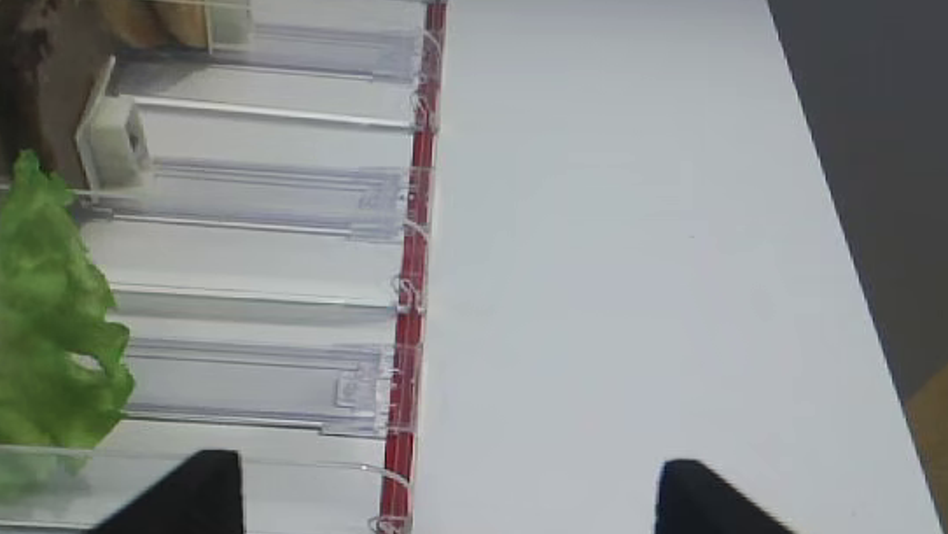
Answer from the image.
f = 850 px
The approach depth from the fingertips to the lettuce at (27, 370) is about 14cm.
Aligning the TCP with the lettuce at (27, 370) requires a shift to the left.
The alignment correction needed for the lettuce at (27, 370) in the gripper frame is 14cm left and 5cm down.
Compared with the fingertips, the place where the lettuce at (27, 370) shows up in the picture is higher.
